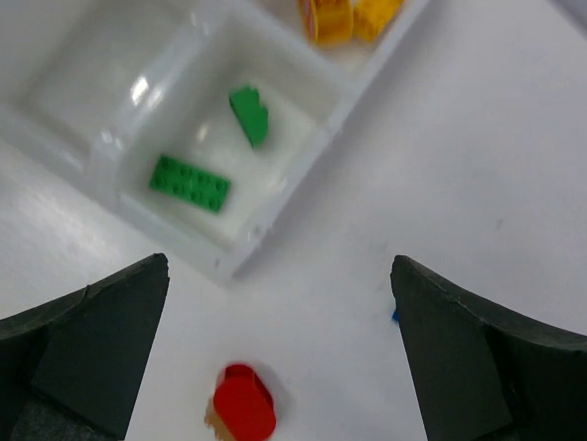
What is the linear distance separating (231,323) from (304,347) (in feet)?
0.231

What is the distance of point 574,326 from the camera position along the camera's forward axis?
394 mm

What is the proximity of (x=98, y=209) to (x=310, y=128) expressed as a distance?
0.199m

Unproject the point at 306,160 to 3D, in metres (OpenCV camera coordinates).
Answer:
(0.009, -0.043, 0.279)

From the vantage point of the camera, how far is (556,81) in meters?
0.384

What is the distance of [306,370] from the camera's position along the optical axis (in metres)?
0.362

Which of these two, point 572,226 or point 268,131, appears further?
point 572,226

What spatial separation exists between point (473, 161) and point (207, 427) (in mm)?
352

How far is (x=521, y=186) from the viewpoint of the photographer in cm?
38.2

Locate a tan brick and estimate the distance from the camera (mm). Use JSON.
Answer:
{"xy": [226, 434], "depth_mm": 323}

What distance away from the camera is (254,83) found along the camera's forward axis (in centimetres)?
34.7

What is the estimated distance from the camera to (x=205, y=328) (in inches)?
13.75

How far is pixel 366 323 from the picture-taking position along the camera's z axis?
36.7cm

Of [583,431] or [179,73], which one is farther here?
[179,73]

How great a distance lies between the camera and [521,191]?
1.255 feet

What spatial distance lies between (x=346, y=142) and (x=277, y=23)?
0.421ft

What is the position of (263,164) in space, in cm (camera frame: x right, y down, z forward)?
(-2.7, -5.0, 35.0)
